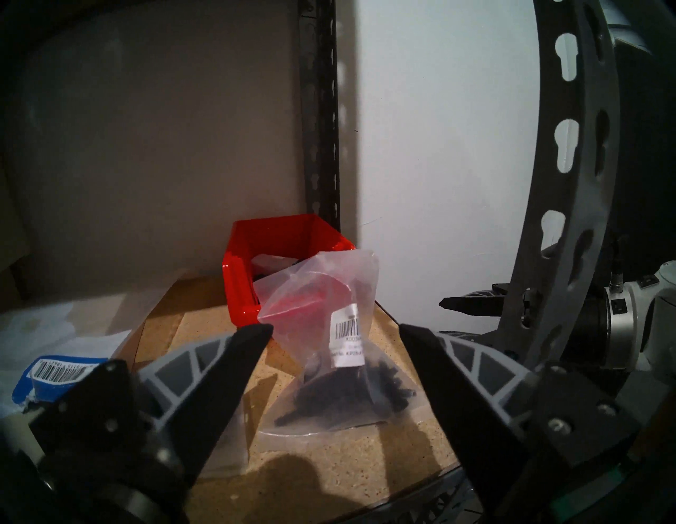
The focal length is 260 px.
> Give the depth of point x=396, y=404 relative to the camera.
15.0 centimetres, roughly.
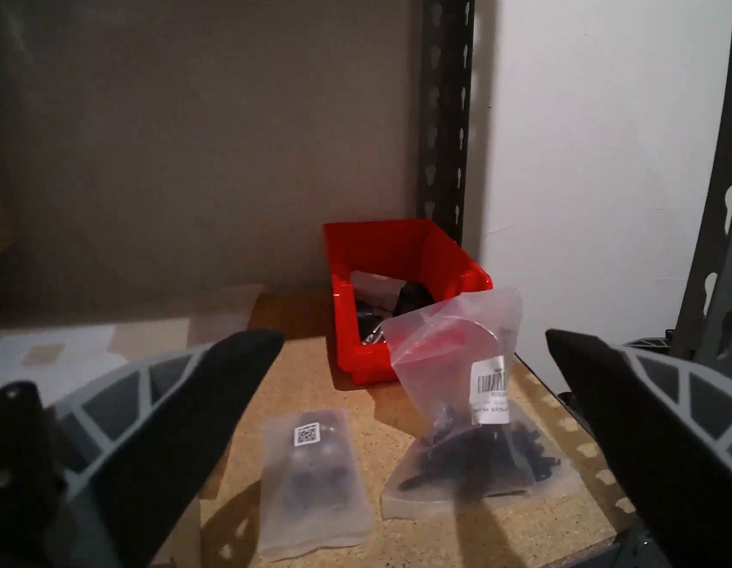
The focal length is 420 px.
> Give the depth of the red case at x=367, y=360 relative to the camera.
26.4 centimetres, roughly.
